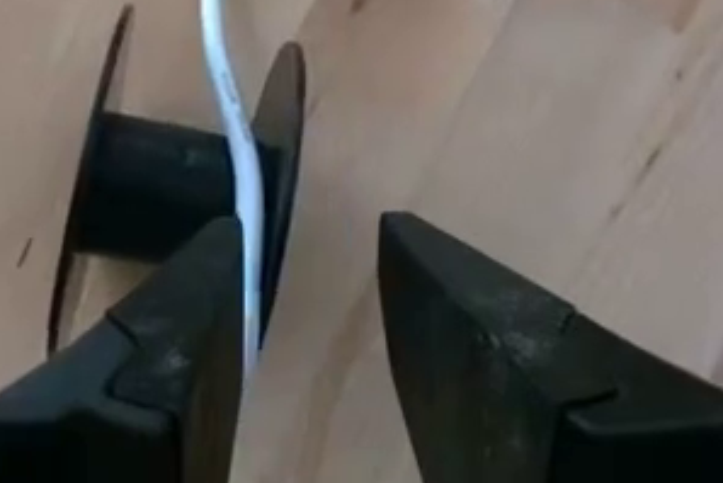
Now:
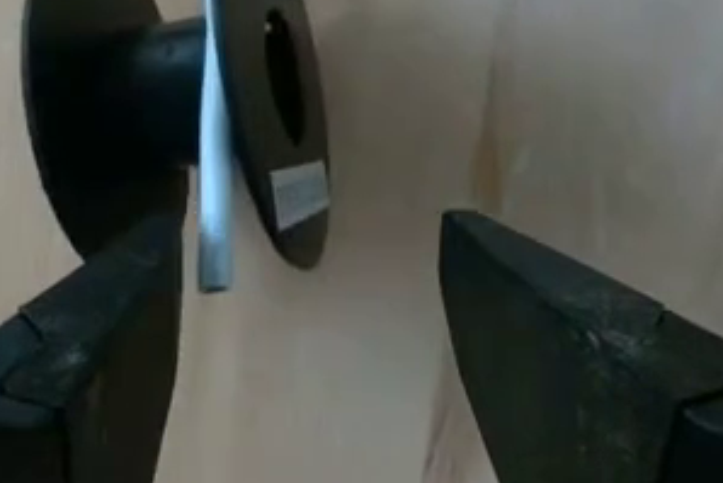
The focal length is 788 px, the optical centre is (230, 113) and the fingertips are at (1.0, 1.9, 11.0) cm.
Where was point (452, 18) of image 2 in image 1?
[369, 196]
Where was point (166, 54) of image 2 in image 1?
[179, 155]
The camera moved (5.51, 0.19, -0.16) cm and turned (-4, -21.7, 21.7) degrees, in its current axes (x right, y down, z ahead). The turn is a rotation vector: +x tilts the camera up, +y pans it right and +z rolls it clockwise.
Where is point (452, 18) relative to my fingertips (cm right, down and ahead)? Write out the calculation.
Match in image 1: (369, 196)
Lens distortion: small
Corrected for the turn = (369, 196) rotated by (4, 21.7, -21.7) degrees = (723, 21)
Disparity in x = 723 - 452 = 271 px
Pixels from centre = 723 - 230 = 493 px
Depth = (focal length * move right - pixels from centre * move ahead) / disparity = (788 * 5.51 - 493 * (-0.16)) / 271 = (4341.88 - (-78.88)) / 271 = 4420.76 / 271 = 16.3 cm
Right of the camera = (x - centre x) * depth / focal length = (452 - 230) * 16.3 / 788 = 4.6 cm
Down from the camera = (y - centre y) * depth / focal length = (18 - 113) * 16.3 / 788 = -2.0 cm
From the fingertips = (right, down, depth) - fingertips = (4.6, -2.0, 16.3) - (1.0, 1.9, 11.0) = (3.6, -3.9, 5.3) cm
Between the fingers? no
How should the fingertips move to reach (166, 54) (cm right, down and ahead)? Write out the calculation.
Match in image 1: (179, 155)
Lens distortion: small
Corrected for the turn = (179, 155) rotated by (4, 21.7, -21.7) degrees = (488, 60)
Disparity in x = 488 - 166 = 322 px
Pixels from centre = 488 - 230 = 258 px
Depth = (focal length * move right - pixels from centre * move ahead) / disparity = (788 * 5.51 - 258 * (-0.16)) / 322 = (4341.88 - (-41.28)) / 322 = 4383.16 / 322 = 13.6 cm
Right of the camera = (x - centre x) * depth / focal length = (166 - 230) * 13.6 / 788 = -1.1 cm
Down from the camera = (y - centre y) * depth / focal length = (54 - 113) * 13.6 / 788 = -1.0 cm
From the fingertips = (right, down, depth) - fingertips = (-1.1, -1.0, 13.6) - (1.0, 1.9, 11.0) = (-2.1, -2.9, 2.6) cm
Between the fingers? no
